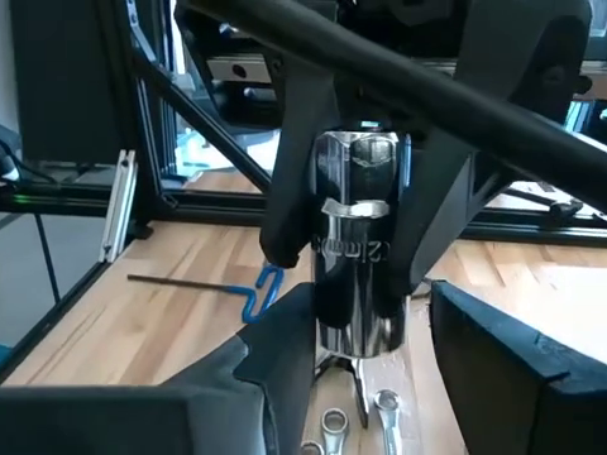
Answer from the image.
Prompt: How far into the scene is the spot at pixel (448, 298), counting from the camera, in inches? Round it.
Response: roughly 3 in

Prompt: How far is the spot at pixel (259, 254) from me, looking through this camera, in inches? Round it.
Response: roughly 22 in

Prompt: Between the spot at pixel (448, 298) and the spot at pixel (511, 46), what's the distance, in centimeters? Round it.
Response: roughly 6 cm

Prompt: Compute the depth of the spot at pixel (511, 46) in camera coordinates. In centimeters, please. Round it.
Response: roughly 10 cm

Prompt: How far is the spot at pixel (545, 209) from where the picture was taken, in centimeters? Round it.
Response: roughly 62 cm

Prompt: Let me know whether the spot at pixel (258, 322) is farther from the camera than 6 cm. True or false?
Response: true

